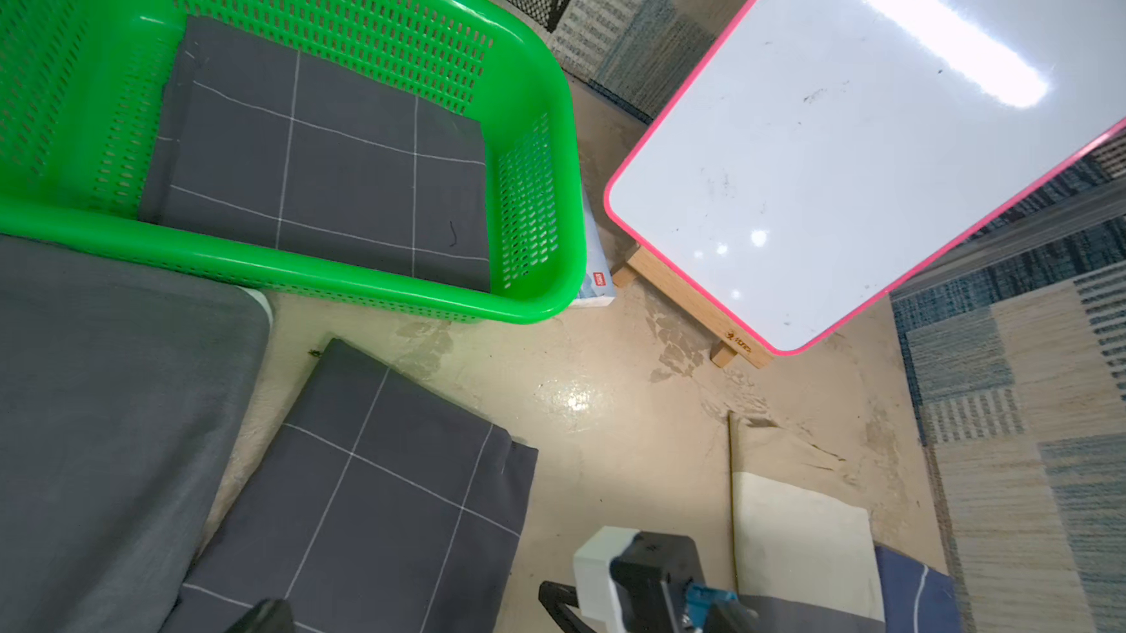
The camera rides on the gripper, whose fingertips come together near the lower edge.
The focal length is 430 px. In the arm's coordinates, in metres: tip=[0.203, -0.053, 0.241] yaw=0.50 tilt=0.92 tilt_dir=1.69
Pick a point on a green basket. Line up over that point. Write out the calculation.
Green basket: pixel (34, 82)
Where the gripper would land: (356, 577)
Gap right in the image ≈ -0.219 m
Gap up in the image ≈ 0.256 m
Image right, in the arm's axes = (cos(yaw), sin(yaw)) = (cos(0.50), sin(0.50)) = (0.878, 0.479)
Image up, in the arm's axes = (-sin(yaw), cos(yaw)) = (-0.479, 0.878)
Move = gap right × image right + gap up × image up = -0.219 × (0.878, 0.479) + 0.256 × (-0.479, 0.878) = (-0.315, 0.120) m
Goal = tip + move = (0.203, -0.053) + (-0.315, 0.120) = (-0.112, 0.067) m
Length of the move = √((-0.315)² + 0.120²) = 0.337 m
Lined up already (within 0.02 m)? 0.337 ≥ 0.02, so no
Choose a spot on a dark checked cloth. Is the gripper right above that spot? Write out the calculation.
Dark checked cloth: pixel (305, 159)
Where the gripper would land: (356, 577)
Gap right in the image ≈ -0.073 m
Gap up in the image ≈ 0.270 m
Image right, in the arm's axes = (cos(yaw), sin(yaw)) = (cos(0.50), sin(0.50)) = (0.878, 0.479)
Image up, in the arm's axes = (-sin(yaw), cos(yaw)) = (-0.479, 0.878)
Move = gap right × image right + gap up × image up = -0.073 × (0.878, 0.479) + 0.270 × (-0.479, 0.878) = (-0.193, 0.202) m
Goal = tip + move = (0.203, -0.053) + (-0.193, 0.202) = (0.010, 0.149) m
Length of the move = √((-0.193)² + 0.202²) = 0.279 m
Lined up (within 0.02 m)? 0.279 ≥ 0.02, so no
